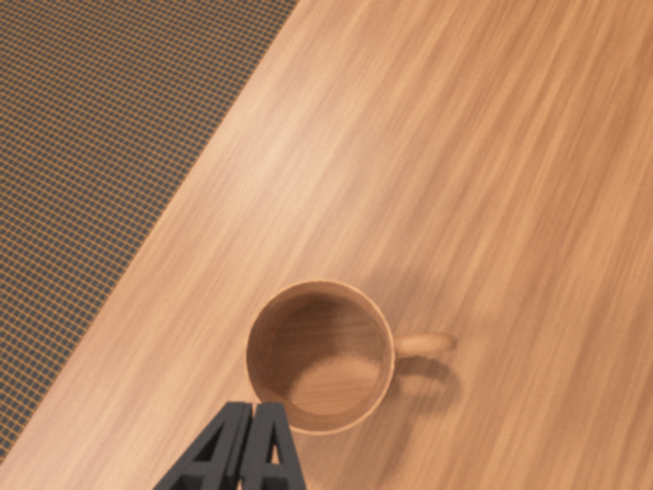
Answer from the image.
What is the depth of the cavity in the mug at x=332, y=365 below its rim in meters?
0.057
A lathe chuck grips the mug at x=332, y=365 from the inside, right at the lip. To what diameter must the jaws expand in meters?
0.068
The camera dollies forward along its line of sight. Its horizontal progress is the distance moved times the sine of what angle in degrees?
16
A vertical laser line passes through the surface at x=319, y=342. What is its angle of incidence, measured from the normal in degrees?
0
